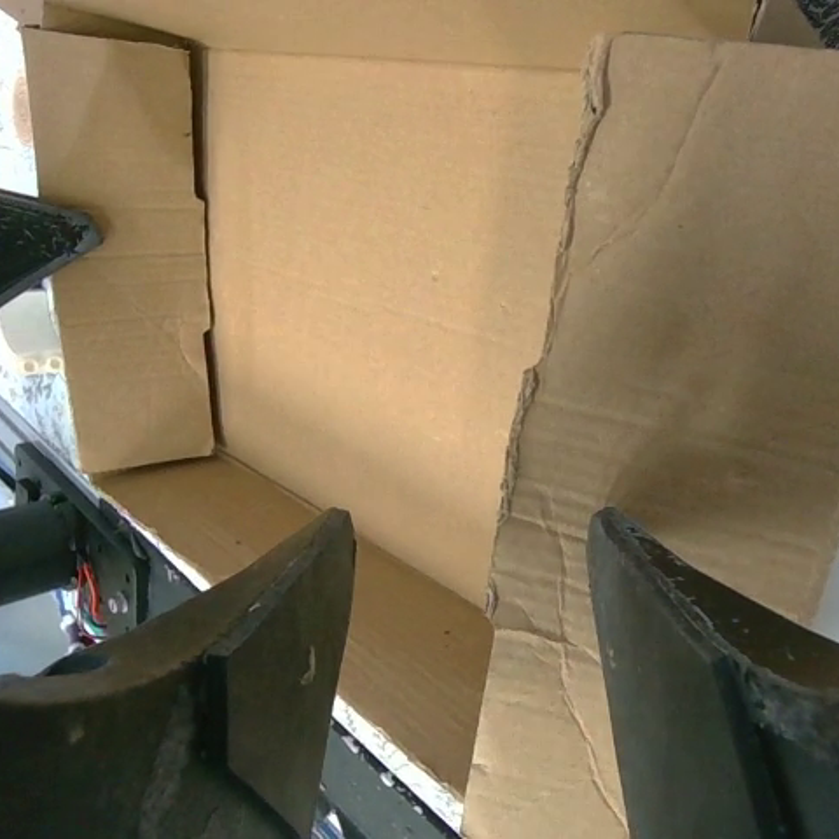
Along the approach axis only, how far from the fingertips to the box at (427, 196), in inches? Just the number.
5.3

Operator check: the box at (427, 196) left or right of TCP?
left

